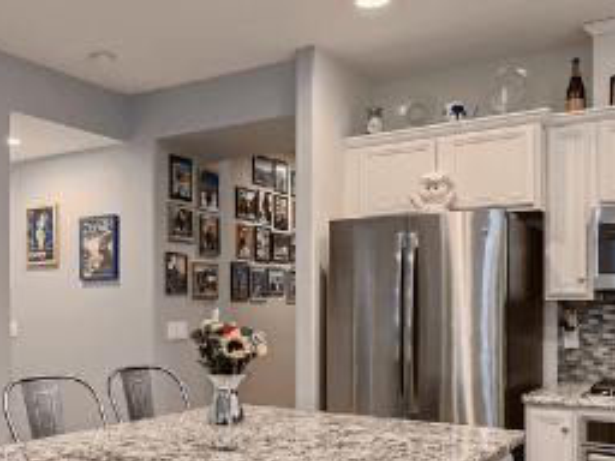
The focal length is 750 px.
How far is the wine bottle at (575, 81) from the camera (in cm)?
353.9
